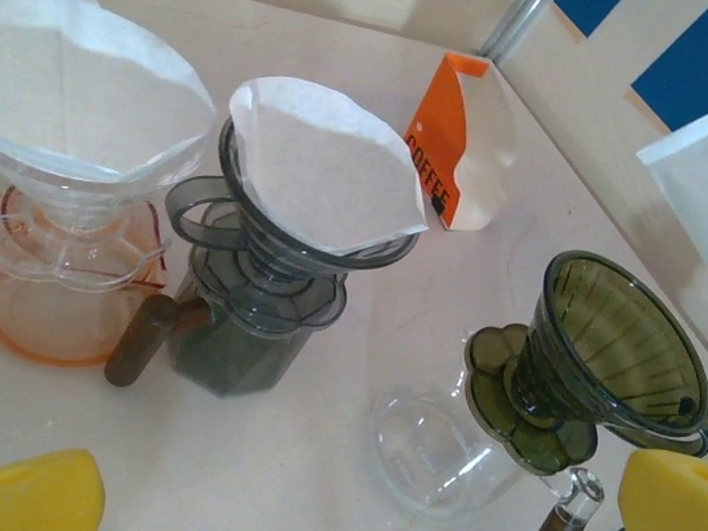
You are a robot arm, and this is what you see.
If the photo were flipped vertically, which side would the empty dripper at (x=617, y=343) be on, left or right?
right
To stop the empty dripper at (x=617, y=343) from being pushed sideways into the grey dripper at (x=279, y=270), which side of the empty dripper at (x=617, y=343) should a stopper go on, left or right, as the camera sees it?
left
Counting items across the picture from one side, which side, left or right, should you count from for the orange dripper at (x=61, y=231) to be counted before the grey dripper at (x=279, y=270)?
left
Is more or less of the orange dripper at (x=61, y=231) found on the photo's left half than on its right half?
more
